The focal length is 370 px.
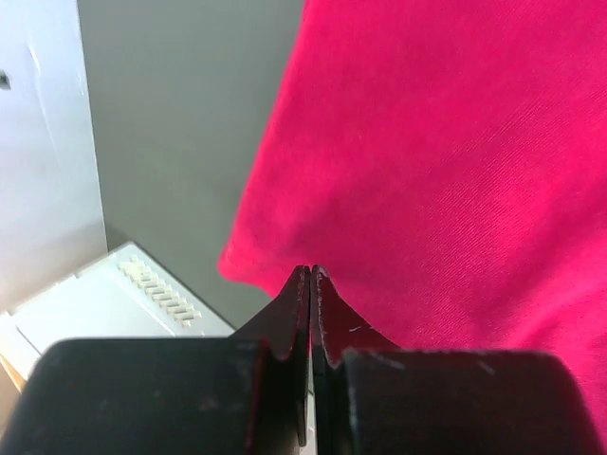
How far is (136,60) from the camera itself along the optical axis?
0.530 feet

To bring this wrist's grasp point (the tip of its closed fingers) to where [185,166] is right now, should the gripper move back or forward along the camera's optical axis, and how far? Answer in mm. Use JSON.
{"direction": "forward", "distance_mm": 29}

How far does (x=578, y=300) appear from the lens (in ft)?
0.337

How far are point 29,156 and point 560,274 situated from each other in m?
0.239

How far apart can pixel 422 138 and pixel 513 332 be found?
6.9cm

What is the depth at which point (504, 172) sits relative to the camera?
97 millimetres

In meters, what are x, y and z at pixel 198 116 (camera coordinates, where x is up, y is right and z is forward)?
(0.047, -0.046, 0.156)

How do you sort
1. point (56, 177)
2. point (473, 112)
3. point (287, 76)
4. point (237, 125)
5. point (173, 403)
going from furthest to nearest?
point (56, 177)
point (237, 125)
point (287, 76)
point (473, 112)
point (173, 403)

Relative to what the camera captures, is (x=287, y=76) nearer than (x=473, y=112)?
No

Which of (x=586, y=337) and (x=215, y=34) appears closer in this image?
(x=586, y=337)

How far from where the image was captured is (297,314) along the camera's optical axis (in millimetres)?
95

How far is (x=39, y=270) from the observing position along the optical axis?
0.781 ft

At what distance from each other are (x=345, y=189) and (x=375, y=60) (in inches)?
1.64

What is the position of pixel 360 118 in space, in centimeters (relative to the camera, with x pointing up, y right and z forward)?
(3.3, 1.6, 11.2)

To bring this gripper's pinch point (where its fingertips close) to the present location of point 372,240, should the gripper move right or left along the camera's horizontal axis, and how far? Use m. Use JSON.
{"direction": "right", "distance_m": 0.022}

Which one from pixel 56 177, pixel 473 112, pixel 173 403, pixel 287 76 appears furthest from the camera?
pixel 56 177

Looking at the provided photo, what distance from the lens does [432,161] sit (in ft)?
0.349

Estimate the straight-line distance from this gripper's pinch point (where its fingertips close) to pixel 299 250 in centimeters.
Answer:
1.1

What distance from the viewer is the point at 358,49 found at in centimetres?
10.3

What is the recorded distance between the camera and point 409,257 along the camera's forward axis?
129mm

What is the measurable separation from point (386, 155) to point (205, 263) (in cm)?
13.3

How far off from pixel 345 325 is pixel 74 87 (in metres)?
0.191

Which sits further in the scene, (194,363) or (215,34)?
(215,34)

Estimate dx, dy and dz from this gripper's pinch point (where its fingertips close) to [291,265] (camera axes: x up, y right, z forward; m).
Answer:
(0.003, -0.008, 0.010)

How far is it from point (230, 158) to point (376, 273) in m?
0.077

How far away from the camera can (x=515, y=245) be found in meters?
0.106

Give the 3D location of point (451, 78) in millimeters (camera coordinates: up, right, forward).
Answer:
(38, 37, 94)
